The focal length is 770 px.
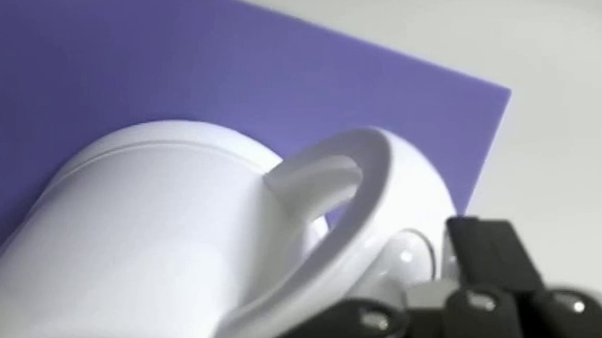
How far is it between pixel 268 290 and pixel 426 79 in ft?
0.520

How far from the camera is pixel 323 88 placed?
335mm

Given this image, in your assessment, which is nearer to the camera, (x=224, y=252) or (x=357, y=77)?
(x=224, y=252)

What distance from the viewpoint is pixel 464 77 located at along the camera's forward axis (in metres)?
0.335

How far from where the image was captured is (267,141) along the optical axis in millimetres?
341

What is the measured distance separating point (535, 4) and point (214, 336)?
220 mm

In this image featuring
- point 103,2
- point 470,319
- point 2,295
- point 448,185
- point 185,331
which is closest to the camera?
point 470,319

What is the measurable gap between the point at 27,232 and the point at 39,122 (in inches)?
3.56

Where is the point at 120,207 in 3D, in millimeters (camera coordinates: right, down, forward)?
(-57, 12, 246)

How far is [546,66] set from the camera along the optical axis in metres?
0.336

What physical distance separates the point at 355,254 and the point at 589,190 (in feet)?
0.688

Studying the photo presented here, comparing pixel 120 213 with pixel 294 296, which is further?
pixel 120 213

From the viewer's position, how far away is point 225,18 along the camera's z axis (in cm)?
32.5

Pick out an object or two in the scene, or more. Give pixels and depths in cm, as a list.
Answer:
- electric kettle (125, 271): 20.2 cm

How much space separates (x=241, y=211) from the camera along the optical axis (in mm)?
257

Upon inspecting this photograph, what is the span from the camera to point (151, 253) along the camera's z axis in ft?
0.695

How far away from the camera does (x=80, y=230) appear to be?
23.3 centimetres

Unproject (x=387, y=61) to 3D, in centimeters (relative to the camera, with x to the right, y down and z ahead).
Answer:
(3.8, -4.7, 33.3)
